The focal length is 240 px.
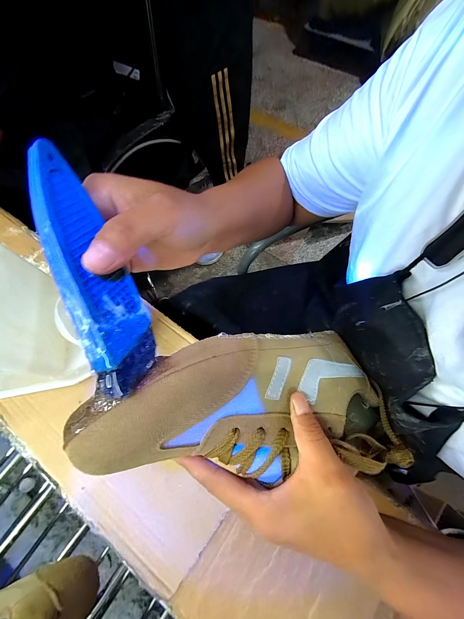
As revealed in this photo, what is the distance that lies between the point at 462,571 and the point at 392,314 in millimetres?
188

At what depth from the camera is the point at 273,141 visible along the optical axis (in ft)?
5.694

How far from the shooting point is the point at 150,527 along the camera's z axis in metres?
0.283

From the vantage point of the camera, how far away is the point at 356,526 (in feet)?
0.500

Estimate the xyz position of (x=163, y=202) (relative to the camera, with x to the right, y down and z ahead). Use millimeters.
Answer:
(-41, -64, 143)

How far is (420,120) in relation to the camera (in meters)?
0.184

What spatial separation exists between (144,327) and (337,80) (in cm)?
292.1

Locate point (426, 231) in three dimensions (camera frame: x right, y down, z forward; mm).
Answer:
(168, -67, 205)

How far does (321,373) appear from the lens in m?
0.215

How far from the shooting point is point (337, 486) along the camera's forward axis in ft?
0.502

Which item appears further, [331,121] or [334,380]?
[331,121]

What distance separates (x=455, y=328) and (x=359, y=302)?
8.5 centimetres

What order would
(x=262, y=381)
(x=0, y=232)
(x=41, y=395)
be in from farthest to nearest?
(x=0, y=232) → (x=41, y=395) → (x=262, y=381)

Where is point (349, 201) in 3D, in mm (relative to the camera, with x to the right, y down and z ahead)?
(138, -127, 281)

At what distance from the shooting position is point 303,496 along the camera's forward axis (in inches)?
6.34

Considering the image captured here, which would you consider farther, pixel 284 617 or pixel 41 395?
pixel 41 395

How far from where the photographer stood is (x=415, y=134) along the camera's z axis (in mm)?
191

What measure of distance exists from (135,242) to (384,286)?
8.81 inches

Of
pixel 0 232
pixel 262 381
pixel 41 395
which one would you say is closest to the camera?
pixel 262 381

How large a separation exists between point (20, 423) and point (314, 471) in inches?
15.09

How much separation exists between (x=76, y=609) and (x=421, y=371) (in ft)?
1.432

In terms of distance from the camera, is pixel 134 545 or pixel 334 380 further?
pixel 134 545

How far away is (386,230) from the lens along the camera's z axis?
234 millimetres
